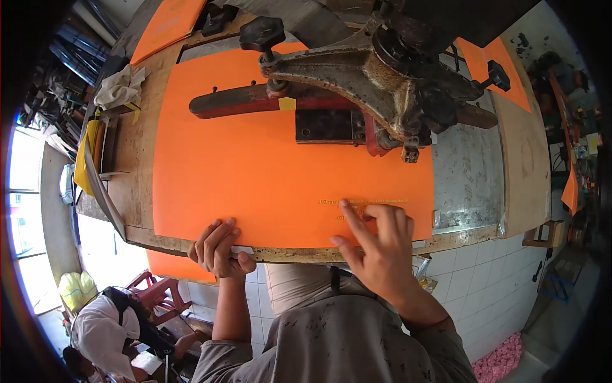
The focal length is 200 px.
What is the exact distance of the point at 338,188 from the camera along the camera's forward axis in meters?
0.288

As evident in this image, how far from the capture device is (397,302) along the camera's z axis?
244 millimetres

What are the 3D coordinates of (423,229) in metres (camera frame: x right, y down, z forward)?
(0.190, 0.067, 0.289)

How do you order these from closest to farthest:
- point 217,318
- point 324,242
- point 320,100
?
point 320,100 < point 324,242 < point 217,318

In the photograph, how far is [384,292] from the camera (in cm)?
23.9

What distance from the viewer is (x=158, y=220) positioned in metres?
0.282

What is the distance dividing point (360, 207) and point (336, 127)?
0.406 feet

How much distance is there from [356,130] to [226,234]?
0.763 ft

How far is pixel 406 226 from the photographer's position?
23.9 centimetres

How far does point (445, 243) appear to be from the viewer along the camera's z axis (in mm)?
295

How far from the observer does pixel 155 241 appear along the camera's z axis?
11.24 inches

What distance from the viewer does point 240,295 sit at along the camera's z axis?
0.341 m

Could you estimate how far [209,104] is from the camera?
208mm

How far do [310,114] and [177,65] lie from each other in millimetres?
335

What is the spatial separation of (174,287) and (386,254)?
1.411m

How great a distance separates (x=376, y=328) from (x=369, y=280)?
12.8cm

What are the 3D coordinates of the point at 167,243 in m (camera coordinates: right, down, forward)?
(-0.269, 0.101, 0.285)

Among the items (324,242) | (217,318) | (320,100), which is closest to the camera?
(320,100)

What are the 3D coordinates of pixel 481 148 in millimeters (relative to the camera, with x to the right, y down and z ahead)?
(362, -87, 292)

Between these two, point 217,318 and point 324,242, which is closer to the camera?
point 324,242

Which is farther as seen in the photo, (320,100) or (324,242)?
(324,242)

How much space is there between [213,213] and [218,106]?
165 millimetres
